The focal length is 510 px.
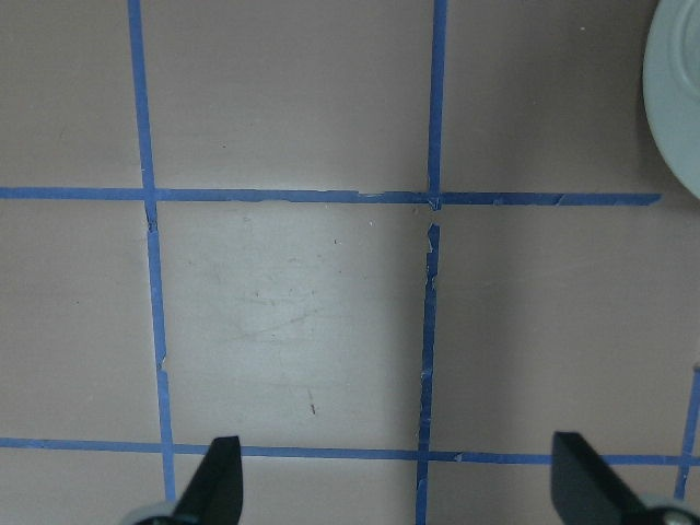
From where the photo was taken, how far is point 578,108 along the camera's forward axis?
0.398m

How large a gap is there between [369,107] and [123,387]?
0.332 meters

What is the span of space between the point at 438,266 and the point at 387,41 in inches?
7.26

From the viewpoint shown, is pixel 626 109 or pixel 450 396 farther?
pixel 450 396

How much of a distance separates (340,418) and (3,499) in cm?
34.5

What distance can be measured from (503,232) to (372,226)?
109 mm

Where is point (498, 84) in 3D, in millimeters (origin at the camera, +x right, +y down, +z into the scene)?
(112, -139, 396)

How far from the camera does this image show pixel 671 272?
0.424 metres

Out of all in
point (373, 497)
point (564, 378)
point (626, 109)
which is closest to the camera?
point (626, 109)

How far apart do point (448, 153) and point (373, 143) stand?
61 mm

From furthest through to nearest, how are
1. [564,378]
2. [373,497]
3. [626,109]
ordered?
[373,497] > [564,378] > [626,109]

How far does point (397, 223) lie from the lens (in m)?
0.422

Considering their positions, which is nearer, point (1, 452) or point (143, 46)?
point (143, 46)

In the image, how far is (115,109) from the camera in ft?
1.340

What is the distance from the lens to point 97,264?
43.7 cm

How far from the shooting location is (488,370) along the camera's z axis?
1.471 feet

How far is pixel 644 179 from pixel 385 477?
34.5cm

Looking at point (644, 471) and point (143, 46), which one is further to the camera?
point (644, 471)

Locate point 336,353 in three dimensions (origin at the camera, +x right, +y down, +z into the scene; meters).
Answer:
(-0.016, 0.082, 0.449)

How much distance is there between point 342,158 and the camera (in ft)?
1.350

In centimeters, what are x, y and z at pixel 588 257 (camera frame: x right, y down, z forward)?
(19.6, -0.3, 42.3)

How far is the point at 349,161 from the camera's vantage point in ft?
1.352

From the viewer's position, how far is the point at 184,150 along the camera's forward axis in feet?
1.358
